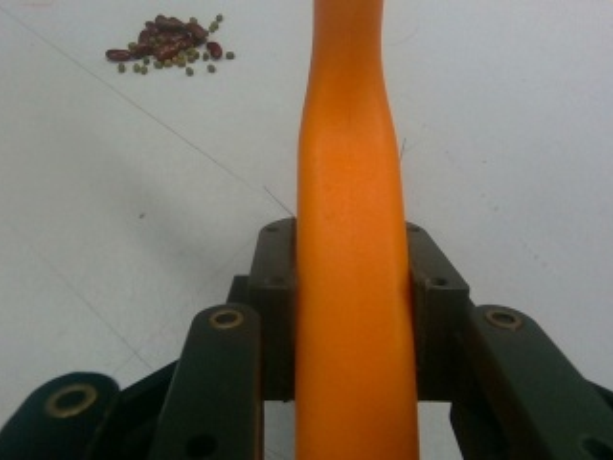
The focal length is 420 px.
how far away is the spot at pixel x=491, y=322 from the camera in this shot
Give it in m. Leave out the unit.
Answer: 0.071
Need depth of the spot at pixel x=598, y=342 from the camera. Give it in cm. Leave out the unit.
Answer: 17.9
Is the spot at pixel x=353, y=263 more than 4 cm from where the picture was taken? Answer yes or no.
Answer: yes
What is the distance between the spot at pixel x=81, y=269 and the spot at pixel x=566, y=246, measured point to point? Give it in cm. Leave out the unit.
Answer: 22.9
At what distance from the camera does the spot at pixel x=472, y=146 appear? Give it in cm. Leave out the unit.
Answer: 23.3
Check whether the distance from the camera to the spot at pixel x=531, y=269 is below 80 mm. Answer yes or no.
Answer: no
